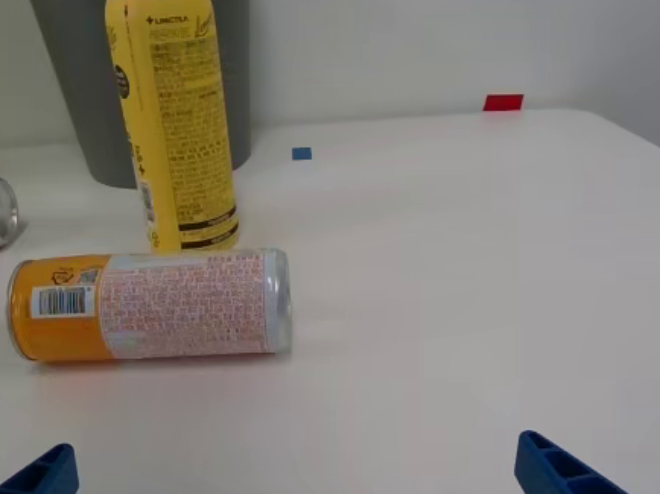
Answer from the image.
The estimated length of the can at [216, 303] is 133 millimetres.
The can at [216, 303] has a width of 50 millimetres.
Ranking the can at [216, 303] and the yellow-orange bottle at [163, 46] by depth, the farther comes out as the yellow-orange bottle.
